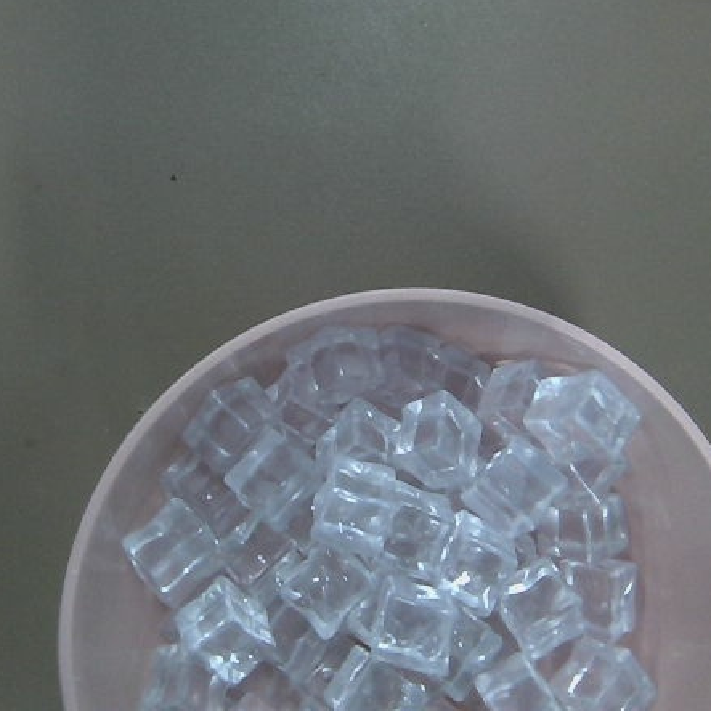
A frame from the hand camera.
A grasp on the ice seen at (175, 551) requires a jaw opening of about 26 mm.
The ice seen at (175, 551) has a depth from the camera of 242 mm.
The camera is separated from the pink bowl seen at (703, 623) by 230 mm.
